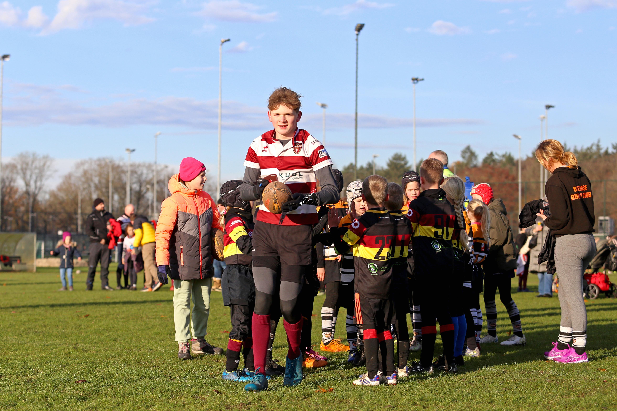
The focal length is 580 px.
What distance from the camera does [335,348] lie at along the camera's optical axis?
6.88 m

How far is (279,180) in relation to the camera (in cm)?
460

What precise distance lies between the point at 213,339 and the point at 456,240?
364cm

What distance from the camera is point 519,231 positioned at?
27.7 metres

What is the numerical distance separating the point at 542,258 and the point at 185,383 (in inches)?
157

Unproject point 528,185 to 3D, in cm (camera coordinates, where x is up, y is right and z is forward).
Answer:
(164, 1831, 4862)

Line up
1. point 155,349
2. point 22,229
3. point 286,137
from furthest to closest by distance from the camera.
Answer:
point 22,229 > point 155,349 > point 286,137

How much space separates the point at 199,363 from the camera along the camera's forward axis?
5.89 metres

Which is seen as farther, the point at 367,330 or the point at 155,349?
the point at 155,349

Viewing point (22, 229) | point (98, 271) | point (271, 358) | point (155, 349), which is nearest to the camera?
point (271, 358)

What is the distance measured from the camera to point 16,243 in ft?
84.5

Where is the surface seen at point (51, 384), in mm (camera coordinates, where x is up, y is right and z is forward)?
(-1469, -2107, 4789)

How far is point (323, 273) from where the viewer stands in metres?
5.55

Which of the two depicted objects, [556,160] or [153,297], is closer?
[556,160]

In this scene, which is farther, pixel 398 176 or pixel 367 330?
pixel 398 176

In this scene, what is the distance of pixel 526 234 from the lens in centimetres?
1714

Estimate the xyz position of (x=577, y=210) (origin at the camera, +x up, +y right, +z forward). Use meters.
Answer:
(-0.05, 2.69, 5.84)

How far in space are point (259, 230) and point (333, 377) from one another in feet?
5.15

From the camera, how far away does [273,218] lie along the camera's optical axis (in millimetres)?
4508

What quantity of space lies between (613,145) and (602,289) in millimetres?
68383

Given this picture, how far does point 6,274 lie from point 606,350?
24782 mm

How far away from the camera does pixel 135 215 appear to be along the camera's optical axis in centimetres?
1705

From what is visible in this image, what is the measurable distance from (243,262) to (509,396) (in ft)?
7.91
